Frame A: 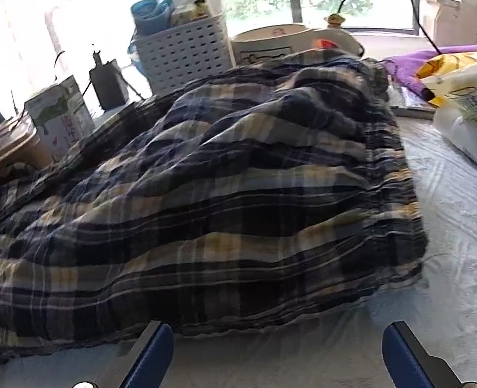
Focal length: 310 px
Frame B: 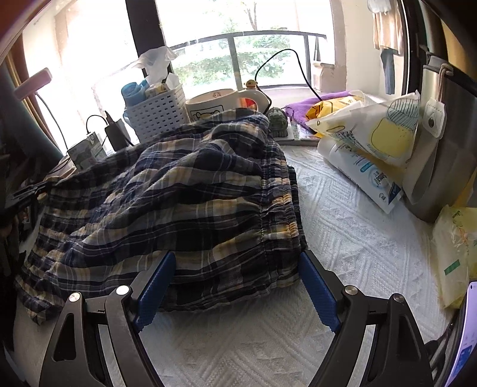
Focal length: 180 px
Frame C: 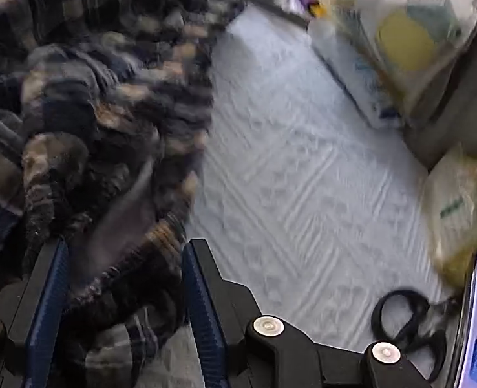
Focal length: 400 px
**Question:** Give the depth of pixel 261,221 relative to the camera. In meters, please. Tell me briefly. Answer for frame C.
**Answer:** Somewhere near 0.203m.

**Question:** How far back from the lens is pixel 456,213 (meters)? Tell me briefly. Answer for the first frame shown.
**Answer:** 0.168m.

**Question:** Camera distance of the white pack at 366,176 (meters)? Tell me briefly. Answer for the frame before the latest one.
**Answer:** Depth: 0.159m.

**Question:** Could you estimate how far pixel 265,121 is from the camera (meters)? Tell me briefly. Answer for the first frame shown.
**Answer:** Close to 0.154m.

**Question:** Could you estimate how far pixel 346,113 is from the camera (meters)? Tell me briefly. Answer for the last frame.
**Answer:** Close to 0.304m.

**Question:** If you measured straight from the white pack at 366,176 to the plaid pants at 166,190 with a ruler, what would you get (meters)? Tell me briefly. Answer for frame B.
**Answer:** Around 0.191m, point to point.

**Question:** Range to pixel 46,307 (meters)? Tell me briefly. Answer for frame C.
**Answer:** About 0.080m from the camera.

